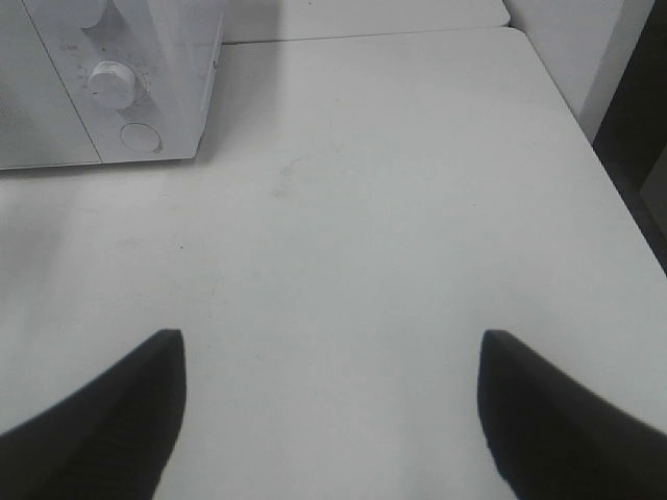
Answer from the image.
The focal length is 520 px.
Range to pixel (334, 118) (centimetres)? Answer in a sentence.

That's 57.9 cm.

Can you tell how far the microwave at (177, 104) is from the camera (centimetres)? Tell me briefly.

Looks like 47.2 cm.

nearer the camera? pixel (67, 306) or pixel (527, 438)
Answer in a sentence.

Pixel (527, 438) sits closer.

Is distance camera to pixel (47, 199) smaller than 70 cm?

yes

